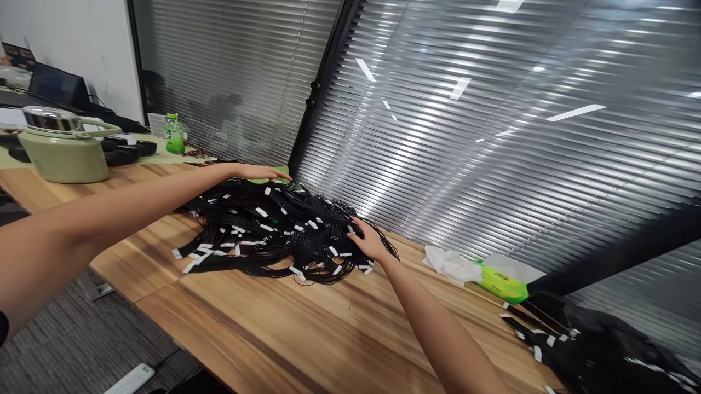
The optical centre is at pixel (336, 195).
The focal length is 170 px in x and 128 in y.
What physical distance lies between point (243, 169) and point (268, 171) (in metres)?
0.06

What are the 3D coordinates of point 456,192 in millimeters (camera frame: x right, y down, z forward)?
(2208, -83, 3174)

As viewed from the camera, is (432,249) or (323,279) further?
(432,249)

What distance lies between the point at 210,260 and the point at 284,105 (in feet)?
2.44

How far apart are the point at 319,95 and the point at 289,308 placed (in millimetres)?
799

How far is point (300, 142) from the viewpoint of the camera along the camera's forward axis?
70.1cm

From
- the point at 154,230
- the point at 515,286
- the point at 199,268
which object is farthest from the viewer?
the point at 515,286

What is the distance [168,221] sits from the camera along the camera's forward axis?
0.41 metres

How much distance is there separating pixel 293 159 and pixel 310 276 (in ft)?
1.93

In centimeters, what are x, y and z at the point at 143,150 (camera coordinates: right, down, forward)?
(-75.4, -23.5, 67.0)

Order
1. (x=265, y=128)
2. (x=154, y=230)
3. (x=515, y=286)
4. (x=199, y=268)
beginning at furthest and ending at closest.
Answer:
(x=265, y=128)
(x=515, y=286)
(x=154, y=230)
(x=199, y=268)

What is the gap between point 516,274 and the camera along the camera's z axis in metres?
0.53

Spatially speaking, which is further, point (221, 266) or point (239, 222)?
point (239, 222)

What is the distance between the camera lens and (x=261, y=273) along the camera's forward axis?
35.4 centimetres

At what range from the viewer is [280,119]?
27.96 inches

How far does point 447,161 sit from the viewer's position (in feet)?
13.66

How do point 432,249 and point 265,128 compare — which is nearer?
point 432,249

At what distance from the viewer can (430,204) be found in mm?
2621

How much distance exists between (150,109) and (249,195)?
165.7 cm

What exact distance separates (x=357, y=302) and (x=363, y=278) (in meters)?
0.07

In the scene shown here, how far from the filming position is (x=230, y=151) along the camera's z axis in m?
0.92

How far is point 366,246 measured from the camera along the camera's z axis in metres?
0.41

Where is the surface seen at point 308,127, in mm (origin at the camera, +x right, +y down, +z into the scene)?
(-112, -352, 673)
